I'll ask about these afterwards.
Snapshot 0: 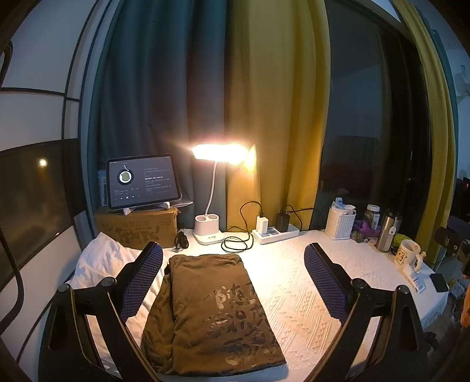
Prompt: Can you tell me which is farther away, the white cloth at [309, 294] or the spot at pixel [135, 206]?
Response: the spot at pixel [135, 206]

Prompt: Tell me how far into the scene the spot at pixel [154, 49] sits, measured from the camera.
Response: approximately 43.5 cm

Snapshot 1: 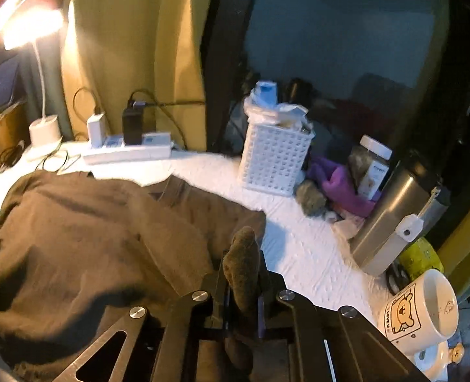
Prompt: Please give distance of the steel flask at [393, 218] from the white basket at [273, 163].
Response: approximately 18.7 cm

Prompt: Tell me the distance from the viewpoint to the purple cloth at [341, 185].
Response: approximately 28.0 cm

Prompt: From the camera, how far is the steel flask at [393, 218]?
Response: approximately 17.0 cm

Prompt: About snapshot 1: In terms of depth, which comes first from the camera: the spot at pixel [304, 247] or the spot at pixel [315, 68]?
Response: the spot at pixel [304, 247]

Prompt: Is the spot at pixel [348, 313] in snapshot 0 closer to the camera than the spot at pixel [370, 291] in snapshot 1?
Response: yes

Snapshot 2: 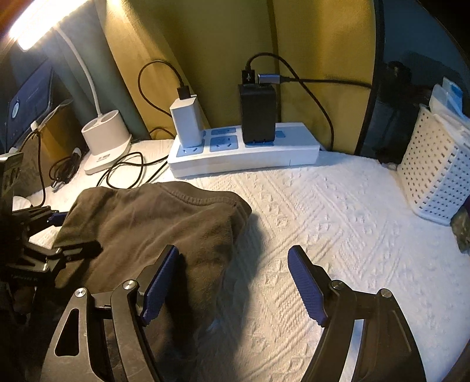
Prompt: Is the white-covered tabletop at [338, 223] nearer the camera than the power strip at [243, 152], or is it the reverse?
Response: the white-covered tabletop

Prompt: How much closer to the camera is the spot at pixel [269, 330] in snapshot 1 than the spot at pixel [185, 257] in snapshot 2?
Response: 5.7 cm

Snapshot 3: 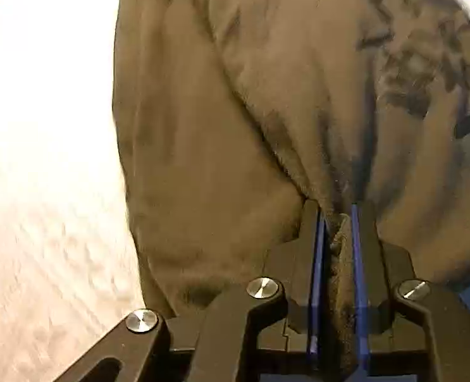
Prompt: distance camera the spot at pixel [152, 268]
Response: approximately 14.3 cm

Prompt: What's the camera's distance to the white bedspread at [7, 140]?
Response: approximately 18.1 cm

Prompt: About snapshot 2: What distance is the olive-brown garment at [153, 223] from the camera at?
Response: approximately 15.3 cm

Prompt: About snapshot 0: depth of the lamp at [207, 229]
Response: approximately 64.3 cm

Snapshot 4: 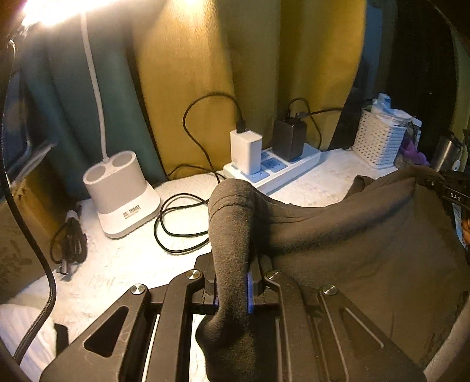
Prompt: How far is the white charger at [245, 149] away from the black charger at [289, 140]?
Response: approximately 7.9 cm

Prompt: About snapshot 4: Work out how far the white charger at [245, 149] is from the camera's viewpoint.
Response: approximately 24.1 cm

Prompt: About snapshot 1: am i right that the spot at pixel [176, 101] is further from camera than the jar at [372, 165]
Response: yes

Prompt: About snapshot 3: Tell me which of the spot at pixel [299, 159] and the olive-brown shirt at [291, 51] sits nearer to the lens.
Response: the spot at pixel [299, 159]

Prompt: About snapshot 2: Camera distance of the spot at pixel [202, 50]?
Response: approximately 15.6 cm

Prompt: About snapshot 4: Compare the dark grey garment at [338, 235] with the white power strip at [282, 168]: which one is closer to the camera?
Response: the dark grey garment

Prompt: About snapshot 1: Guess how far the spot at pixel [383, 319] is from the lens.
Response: approximately 15.5 cm

